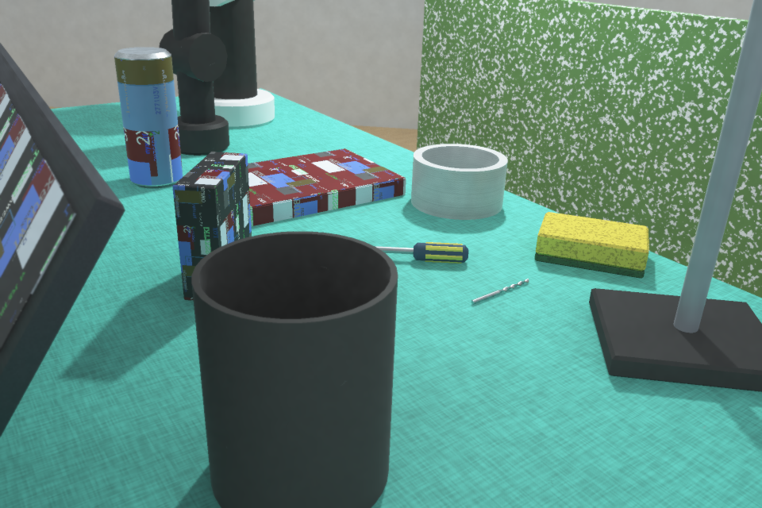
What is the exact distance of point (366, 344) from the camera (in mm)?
274

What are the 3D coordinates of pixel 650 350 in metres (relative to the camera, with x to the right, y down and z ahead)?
(0.167, 0.060, 0.421)

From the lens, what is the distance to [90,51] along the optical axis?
4131mm

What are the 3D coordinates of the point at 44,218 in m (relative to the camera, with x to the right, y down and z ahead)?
(-0.100, -0.011, 0.202)

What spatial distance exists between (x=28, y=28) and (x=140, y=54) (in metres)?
4.137

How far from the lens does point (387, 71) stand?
3971 millimetres

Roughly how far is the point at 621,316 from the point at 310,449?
263 mm

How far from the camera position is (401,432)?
0.366 meters

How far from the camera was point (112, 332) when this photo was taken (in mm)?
447

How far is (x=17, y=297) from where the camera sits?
19.3 centimetres

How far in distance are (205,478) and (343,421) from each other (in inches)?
3.73

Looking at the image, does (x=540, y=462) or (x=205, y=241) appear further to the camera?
(x=205, y=241)

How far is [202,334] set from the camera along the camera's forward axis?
27.9cm

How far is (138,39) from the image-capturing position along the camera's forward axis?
406.6 cm

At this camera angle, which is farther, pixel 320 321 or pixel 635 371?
pixel 635 371

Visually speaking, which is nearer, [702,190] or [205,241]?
[205,241]

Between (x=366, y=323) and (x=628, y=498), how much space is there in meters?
0.165
